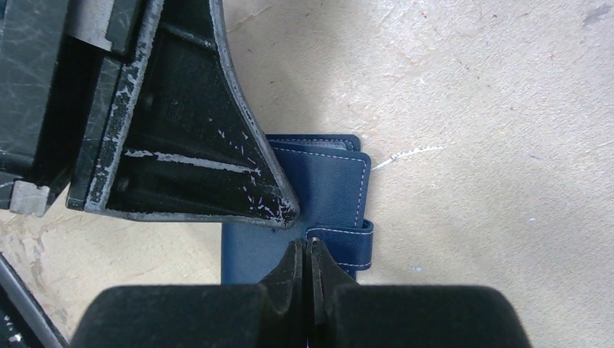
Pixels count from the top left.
> How far would I have to move to get from the point at (376, 270) to the point at (334, 243) in a straight line? Measure in centimetres. A rough figure will do.
3 cm
> How much distance lies between the point at (411, 193) and the point at (247, 46), point to point? Measure in centimetres. A rough figure will do.
12 cm
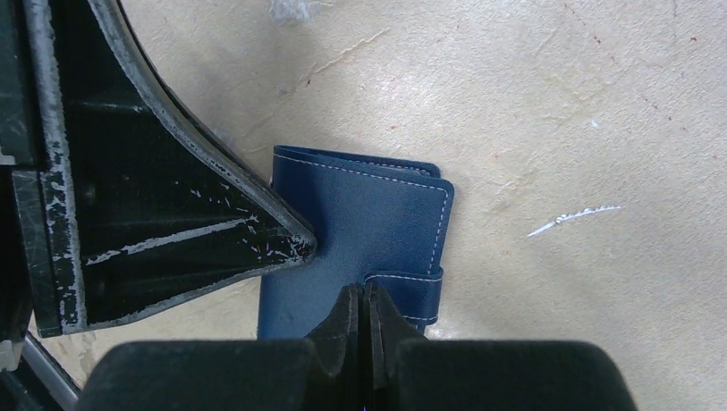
> How far would I have to move to get from the point at (591, 281) to the point at (466, 115) in a straight line? Measure in centimetres. A rough figure will do.
8 cm
> How much distance lies between the point at (258, 332) and the point at (193, 48), point to point? Measure in centimetres. A rough figure will do.
14 cm
